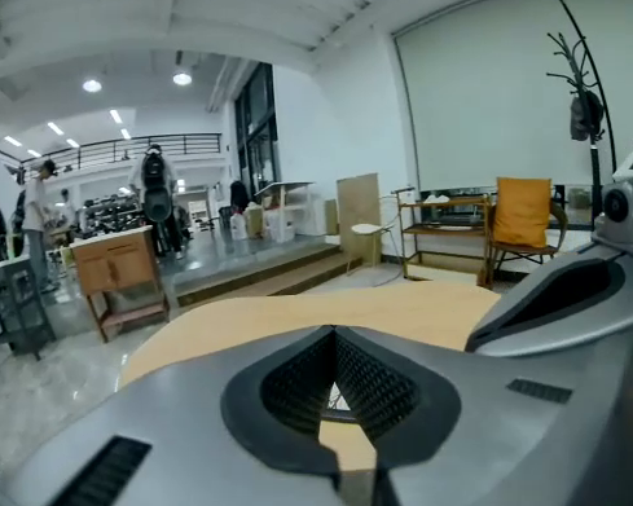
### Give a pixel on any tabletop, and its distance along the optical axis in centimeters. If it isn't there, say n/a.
(259, 321), 54 centimetres

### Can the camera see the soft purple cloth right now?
no

